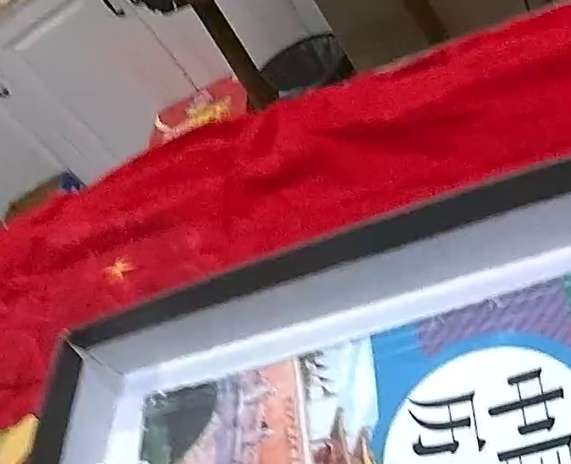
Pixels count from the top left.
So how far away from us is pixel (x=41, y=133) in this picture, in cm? Approximately 184.3 centimeters.
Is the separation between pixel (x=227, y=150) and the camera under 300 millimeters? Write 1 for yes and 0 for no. 0
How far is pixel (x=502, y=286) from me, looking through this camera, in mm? I'd say 217 millimeters.
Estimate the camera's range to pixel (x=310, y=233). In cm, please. Estimated at 30.2 centimeters.
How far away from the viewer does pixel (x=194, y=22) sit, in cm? The depth is 161.3 centimeters.
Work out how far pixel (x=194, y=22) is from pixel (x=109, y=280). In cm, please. approx 138.8 centimeters
